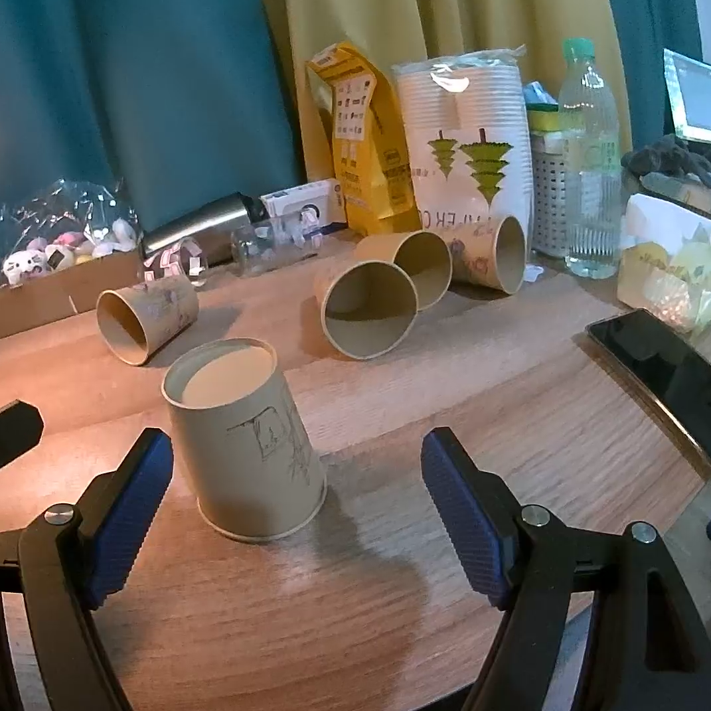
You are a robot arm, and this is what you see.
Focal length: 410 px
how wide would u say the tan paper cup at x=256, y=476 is 56 mm
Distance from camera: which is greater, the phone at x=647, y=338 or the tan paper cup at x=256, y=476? the phone
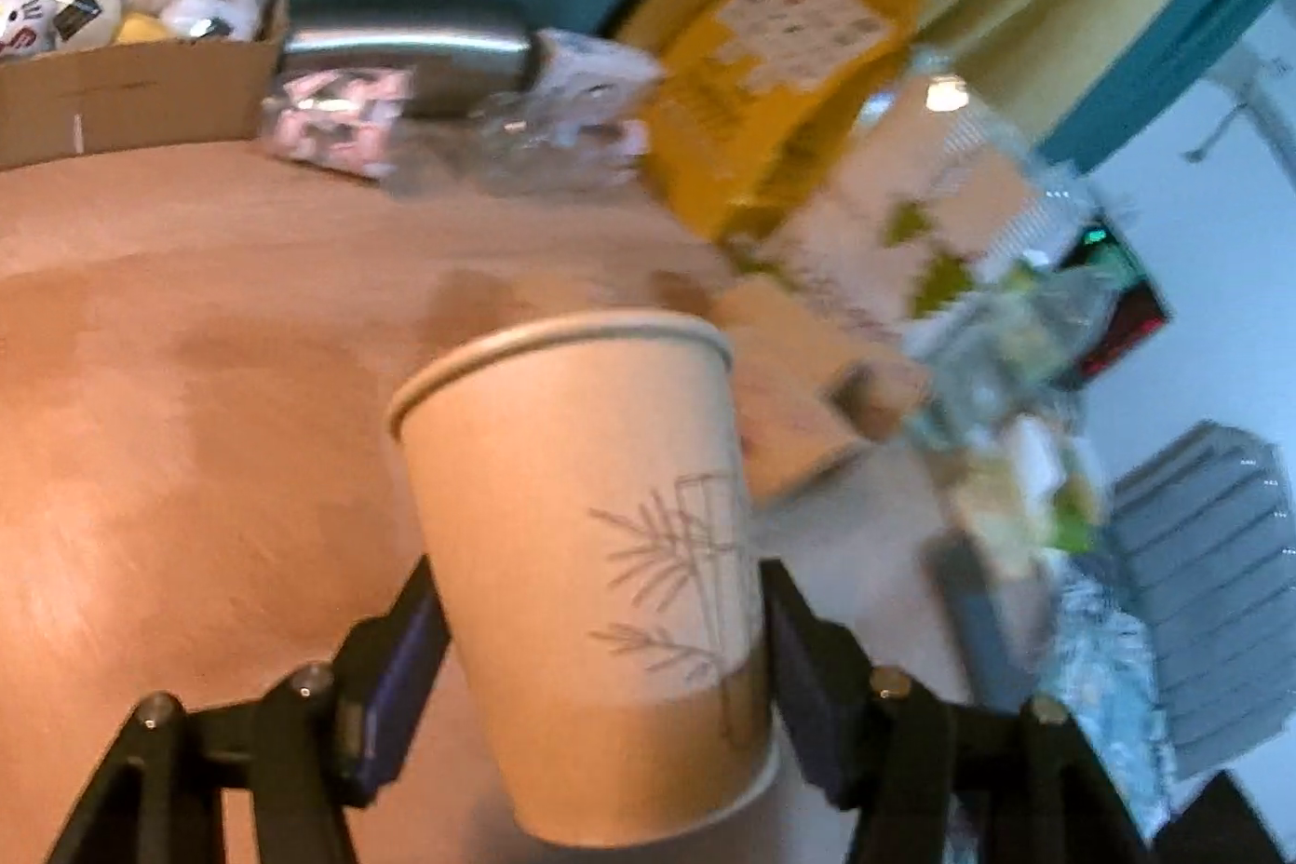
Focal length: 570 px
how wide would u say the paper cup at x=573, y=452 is 53 mm
